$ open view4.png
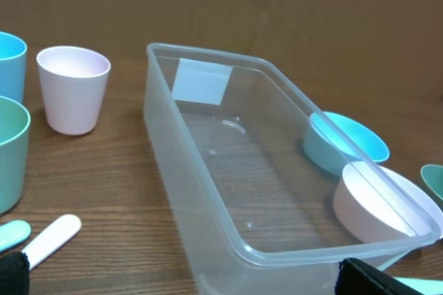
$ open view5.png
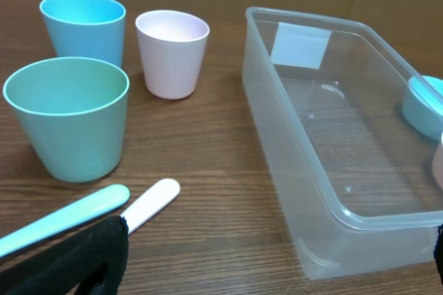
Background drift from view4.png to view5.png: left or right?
right
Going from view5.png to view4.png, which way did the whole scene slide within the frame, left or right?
left
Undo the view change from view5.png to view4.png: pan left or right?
left
